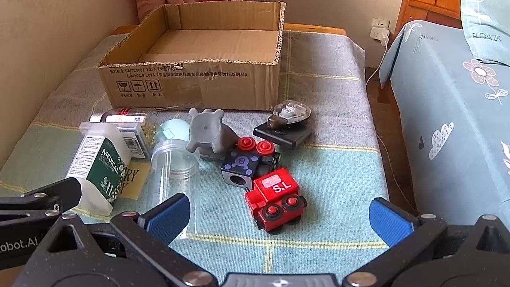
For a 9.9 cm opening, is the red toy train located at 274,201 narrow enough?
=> yes
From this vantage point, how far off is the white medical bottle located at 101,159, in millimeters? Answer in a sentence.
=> The white medical bottle located at 101,159 has a depth from the camera of 236 mm.
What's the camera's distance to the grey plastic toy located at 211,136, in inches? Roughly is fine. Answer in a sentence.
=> The z-distance from the camera to the grey plastic toy located at 211,136 is 10 in.
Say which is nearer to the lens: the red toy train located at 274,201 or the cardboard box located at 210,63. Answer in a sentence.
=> Comparing the red toy train located at 274,201 and the cardboard box located at 210,63, the smaller distance from the camera belongs to the red toy train.
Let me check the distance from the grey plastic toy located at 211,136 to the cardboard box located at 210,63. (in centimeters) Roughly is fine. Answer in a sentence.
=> A straight line from the grey plastic toy located at 211,136 to the cardboard box located at 210,63 would be 10 cm long.
